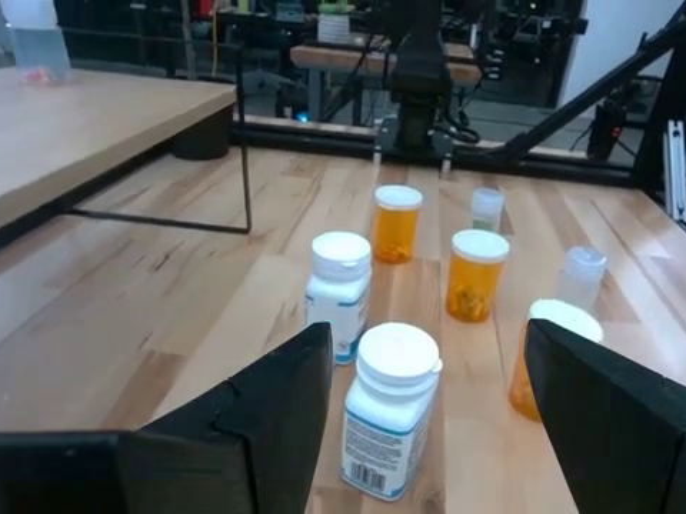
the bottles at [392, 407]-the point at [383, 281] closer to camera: The bottles at [392, 407]
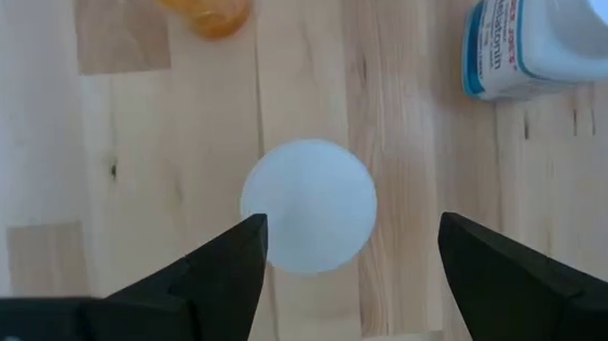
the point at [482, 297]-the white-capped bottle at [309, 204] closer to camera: The point at [482, 297]
